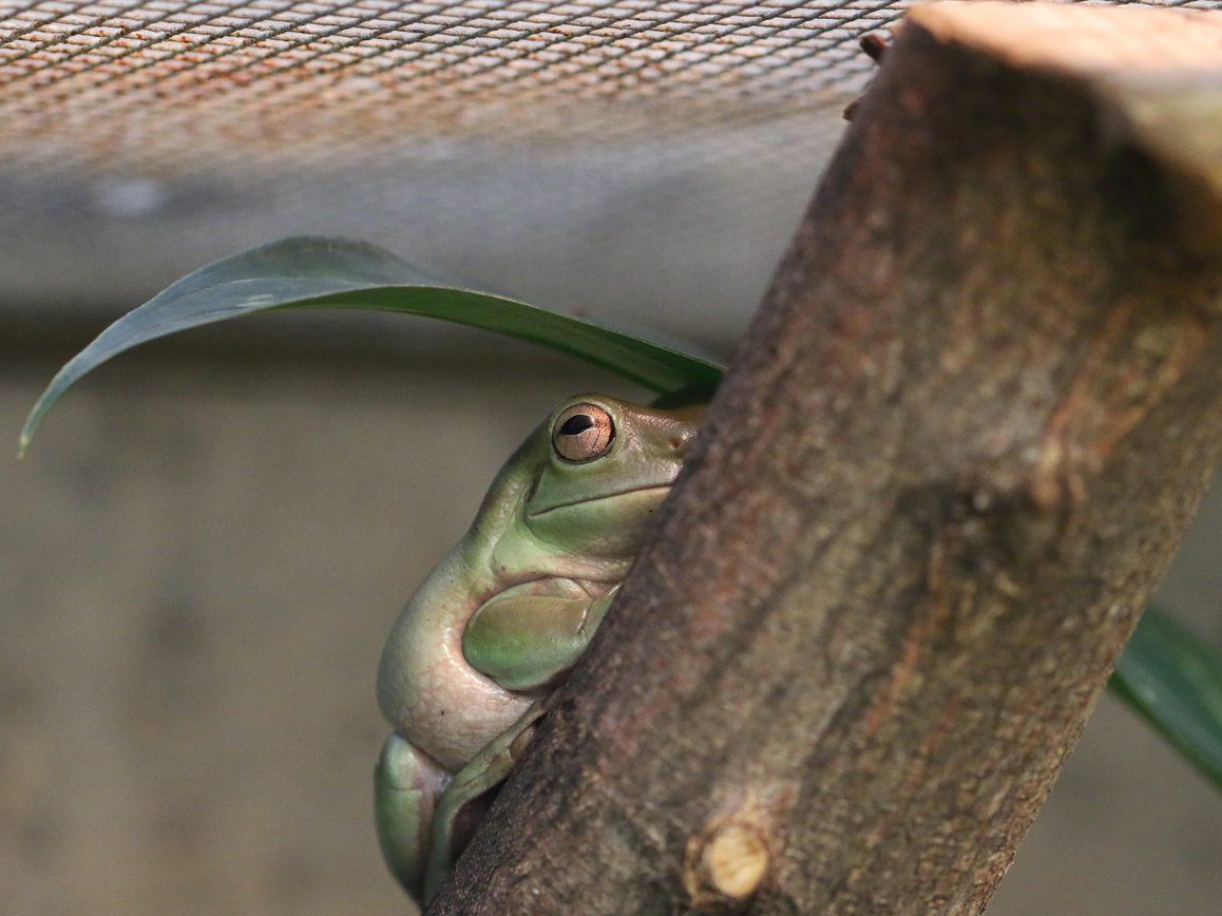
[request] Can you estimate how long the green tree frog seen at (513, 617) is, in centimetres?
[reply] 6.8 centimeters.
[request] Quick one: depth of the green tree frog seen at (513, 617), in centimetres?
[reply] 26.6 centimeters.
